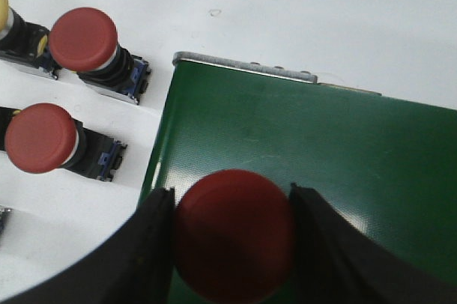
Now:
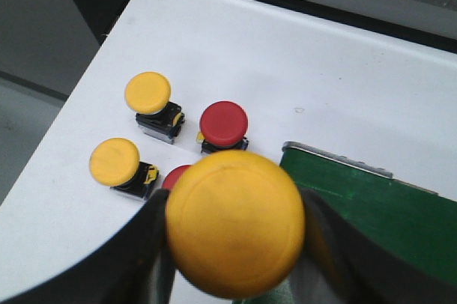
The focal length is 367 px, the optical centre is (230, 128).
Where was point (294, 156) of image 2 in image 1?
[187, 70]
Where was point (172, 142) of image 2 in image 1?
[56, 77]
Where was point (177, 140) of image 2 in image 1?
[64, 74]
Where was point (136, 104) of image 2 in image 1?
out of view
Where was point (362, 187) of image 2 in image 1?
[277, 100]
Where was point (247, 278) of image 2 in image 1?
moved
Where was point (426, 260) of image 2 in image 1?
[365, 184]
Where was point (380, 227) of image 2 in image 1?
[302, 149]
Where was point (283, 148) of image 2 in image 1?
[174, 62]
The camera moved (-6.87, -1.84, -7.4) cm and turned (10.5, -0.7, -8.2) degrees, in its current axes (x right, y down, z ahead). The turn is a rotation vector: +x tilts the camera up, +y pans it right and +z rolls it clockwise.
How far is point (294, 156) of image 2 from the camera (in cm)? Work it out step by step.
Match in image 1: (187, 70)
Lens distortion: small
Without the rotation = (187, 70) rotated by (-10.5, 0.7, 8.2) degrees = (196, 132)
Shift in x = 196 − 294 = -98 px
Pixels from centre = 196 − 230 = -34 px
Depth = (focal length × move right − pixels from centre × move ahead) ÷ shift = (367 × (-6.87) − (-34) × (-7.4)) ÷ (-98) = (-2521.29 − 251.6) ÷ (-98) = -2772.89 ÷ (-98) = 28.3 cm
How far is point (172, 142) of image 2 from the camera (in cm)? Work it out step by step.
Match in image 1: (56, 77)
Lens distortion: small
Without the rotation = (56, 77) rotated by (-10.5, 0.7, 8.2) degrees = (68, 121)
Shift in x = 68 − 172 = -104 px
Pixels from centre = 68 − 230 = -162 px
Depth = (focal length × move right − pixels from centre × move ahead) ÷ shift = (367 × (-6.87) − (-162) × (-7.4)) ÷ (-104) = (-2521.29 − 1198.8) ÷ (-104) = -3720.09 ÷ (-104) = 35.8 cm
